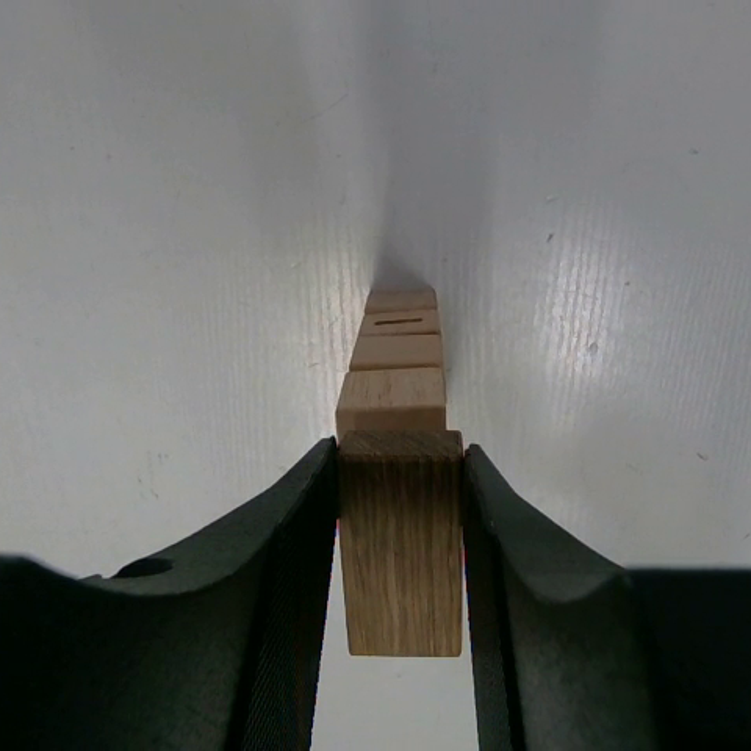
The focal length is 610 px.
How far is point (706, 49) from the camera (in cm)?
23.8
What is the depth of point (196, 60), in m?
0.236
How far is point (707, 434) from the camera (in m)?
0.301
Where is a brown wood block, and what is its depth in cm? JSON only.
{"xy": [384, 301], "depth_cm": 25.7}
